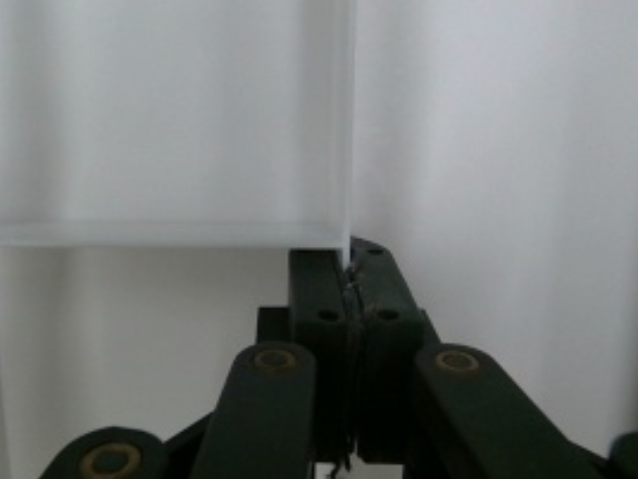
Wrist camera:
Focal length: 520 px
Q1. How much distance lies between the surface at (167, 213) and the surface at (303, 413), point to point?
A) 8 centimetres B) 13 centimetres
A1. B

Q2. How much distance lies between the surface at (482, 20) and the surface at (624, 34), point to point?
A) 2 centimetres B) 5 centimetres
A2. B

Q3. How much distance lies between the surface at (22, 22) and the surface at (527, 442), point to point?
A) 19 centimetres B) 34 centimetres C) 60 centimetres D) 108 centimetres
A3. A

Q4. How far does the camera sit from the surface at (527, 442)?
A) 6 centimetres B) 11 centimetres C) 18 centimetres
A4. A

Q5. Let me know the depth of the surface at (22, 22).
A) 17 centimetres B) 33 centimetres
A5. A

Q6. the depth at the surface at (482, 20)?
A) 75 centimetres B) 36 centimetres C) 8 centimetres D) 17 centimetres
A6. D

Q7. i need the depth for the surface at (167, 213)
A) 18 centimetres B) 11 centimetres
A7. A

